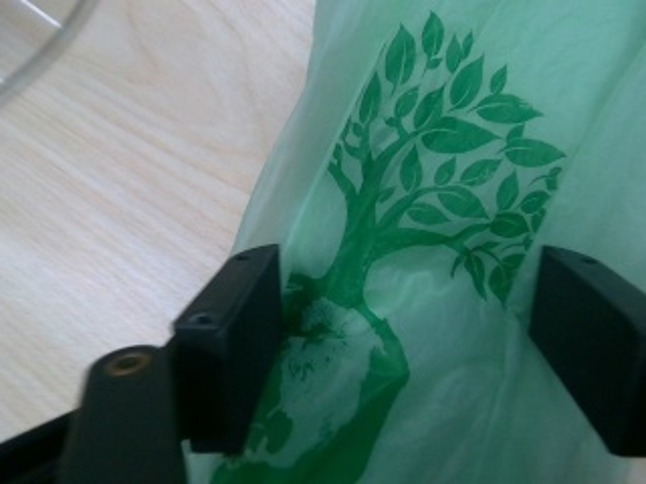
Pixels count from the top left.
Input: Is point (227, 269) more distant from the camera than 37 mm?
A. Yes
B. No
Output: A.
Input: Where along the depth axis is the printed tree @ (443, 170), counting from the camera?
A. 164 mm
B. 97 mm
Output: B.
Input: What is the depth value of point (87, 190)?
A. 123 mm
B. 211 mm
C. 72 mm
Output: A.
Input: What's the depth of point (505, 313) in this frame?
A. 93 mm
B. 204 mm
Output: A.
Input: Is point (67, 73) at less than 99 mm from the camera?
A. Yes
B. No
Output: B.
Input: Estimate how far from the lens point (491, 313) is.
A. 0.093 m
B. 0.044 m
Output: A.
